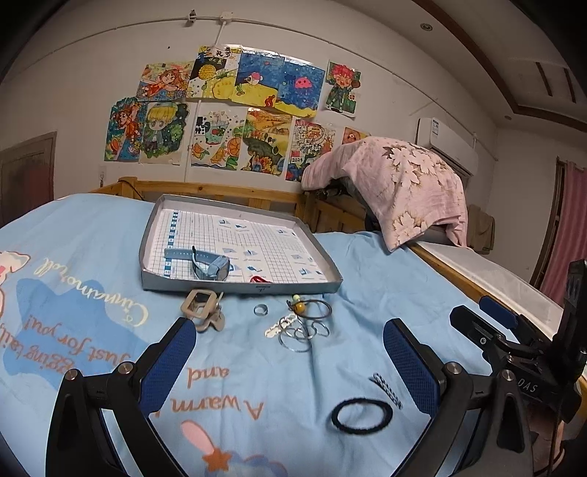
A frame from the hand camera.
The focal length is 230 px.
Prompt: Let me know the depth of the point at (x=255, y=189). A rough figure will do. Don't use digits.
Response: One thousand one hundred ninety-five millimetres.

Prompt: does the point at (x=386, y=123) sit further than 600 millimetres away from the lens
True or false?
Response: True.

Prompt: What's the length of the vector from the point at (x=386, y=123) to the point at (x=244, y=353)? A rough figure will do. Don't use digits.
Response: One thousand five hundred eighty-eight millimetres.

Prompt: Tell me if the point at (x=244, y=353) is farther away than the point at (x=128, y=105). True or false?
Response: False.

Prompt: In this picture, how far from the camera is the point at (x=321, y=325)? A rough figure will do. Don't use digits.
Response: Three hundred sixteen millimetres.

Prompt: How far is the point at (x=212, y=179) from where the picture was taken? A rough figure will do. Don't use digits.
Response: One thousand one hundred thirty-three millimetres.

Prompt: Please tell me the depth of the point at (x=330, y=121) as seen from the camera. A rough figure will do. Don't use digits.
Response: One thousand one hundred fifty-nine millimetres.

